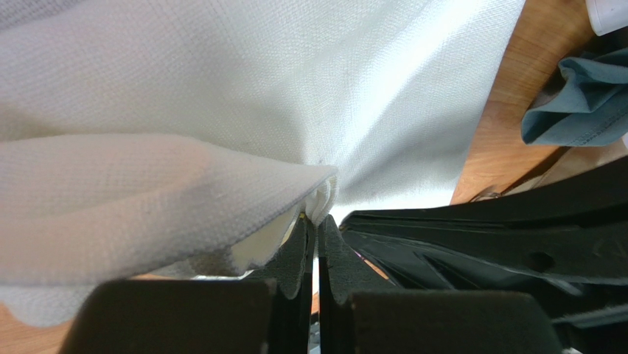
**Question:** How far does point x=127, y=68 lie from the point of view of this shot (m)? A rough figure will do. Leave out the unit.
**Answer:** 0.08

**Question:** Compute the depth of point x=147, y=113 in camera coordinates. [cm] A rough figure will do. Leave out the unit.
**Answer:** 9

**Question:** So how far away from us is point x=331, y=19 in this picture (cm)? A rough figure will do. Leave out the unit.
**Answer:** 9

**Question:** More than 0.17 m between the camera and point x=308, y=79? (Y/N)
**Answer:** N

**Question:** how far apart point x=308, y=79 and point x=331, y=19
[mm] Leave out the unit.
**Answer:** 20

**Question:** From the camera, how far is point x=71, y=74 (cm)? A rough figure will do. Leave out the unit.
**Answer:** 7

